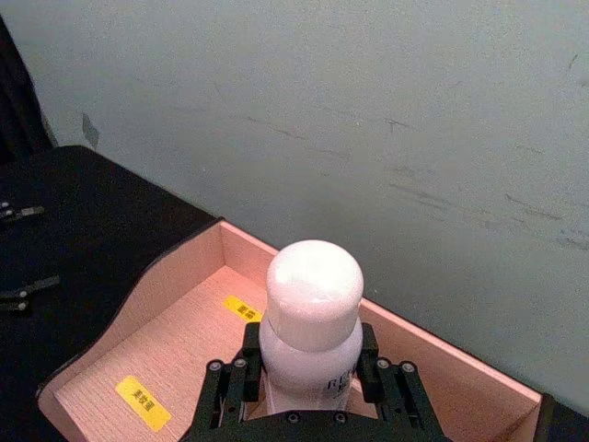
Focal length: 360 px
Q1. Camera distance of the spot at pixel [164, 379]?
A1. 26.9 cm

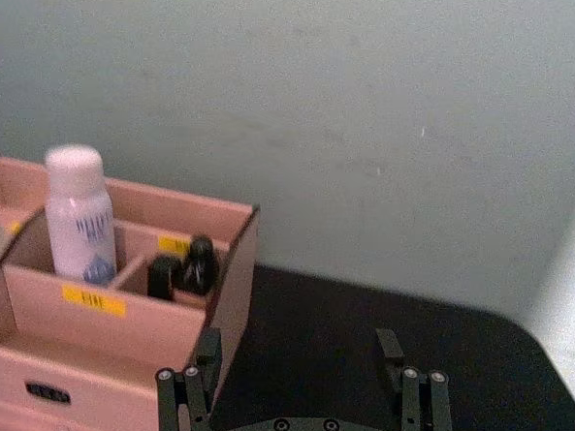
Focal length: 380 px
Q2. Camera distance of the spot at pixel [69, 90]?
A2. 46.0 cm

